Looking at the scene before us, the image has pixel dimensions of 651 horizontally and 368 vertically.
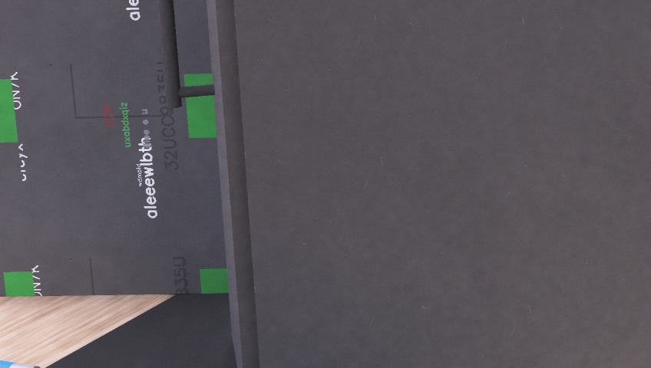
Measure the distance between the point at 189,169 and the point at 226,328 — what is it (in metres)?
0.136

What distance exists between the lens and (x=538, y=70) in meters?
1.159

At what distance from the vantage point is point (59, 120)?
5.019 feet

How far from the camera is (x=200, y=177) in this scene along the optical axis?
1.532 meters

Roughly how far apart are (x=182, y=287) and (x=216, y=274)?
0.032 m

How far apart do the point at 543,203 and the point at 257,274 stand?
0.206m

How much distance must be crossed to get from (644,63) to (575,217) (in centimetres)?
10.9

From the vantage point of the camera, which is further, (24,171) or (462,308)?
(24,171)

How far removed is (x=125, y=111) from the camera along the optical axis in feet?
4.992

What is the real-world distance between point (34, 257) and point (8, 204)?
50 mm

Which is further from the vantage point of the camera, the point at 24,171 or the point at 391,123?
the point at 24,171

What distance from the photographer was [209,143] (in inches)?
59.94

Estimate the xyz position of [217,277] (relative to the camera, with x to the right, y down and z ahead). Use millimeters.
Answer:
(-88, 77, 1558)

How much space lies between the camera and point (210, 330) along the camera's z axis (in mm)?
1488

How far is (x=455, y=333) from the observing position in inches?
48.58

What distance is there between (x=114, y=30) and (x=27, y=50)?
7.3 centimetres

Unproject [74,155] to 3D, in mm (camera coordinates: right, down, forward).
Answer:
(-204, -23, 1538)

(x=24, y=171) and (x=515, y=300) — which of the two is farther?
(x=24, y=171)

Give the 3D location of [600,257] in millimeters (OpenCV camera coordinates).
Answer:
(172, 46, 1184)

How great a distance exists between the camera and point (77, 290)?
157.5 centimetres

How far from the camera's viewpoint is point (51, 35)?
150.8 cm
